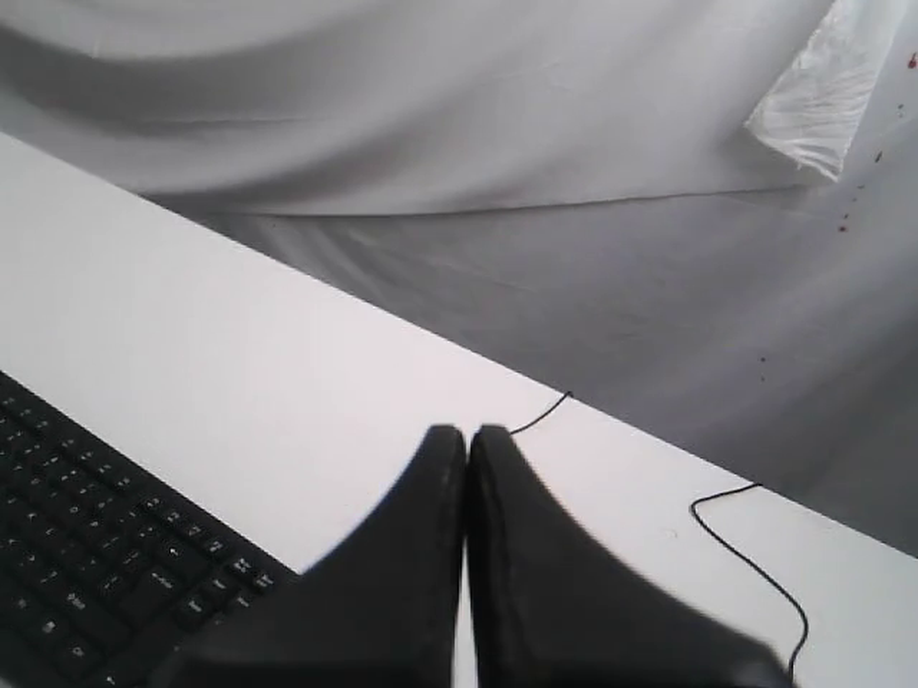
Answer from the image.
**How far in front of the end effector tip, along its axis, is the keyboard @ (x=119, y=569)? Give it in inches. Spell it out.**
Ten inches

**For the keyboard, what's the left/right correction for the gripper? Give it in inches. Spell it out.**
Left: eight inches

